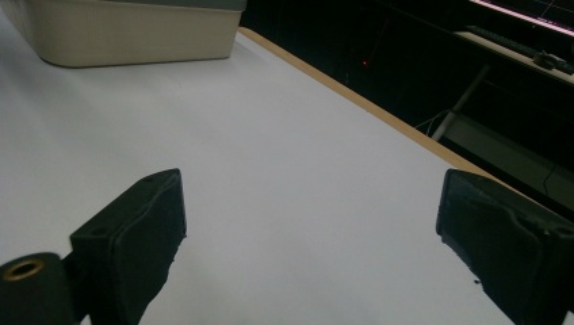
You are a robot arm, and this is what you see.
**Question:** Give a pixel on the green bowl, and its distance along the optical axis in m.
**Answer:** I can't see the green bowl here.

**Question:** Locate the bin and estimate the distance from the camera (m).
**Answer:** [136, 30], 0.333 m

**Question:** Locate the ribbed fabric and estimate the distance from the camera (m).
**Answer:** I don't see the ribbed fabric anywhere in the frame.

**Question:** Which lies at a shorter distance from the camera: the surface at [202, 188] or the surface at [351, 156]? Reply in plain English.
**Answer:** The surface at [202, 188] is nearer the lens.

